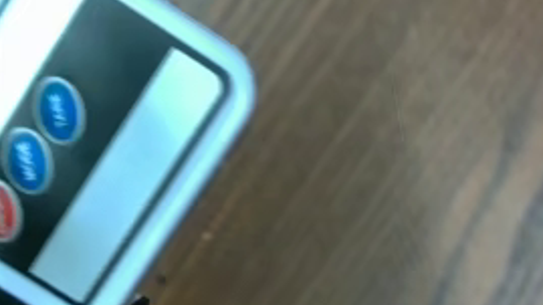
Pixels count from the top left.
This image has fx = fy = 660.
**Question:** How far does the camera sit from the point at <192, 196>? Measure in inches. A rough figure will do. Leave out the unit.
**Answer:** 6

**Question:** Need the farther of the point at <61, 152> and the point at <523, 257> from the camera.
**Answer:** point at <523, 257>

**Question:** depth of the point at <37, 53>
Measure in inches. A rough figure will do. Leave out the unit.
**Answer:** 6

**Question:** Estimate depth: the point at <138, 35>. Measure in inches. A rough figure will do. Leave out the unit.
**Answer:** 6

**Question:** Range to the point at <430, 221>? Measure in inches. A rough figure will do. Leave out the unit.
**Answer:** 7

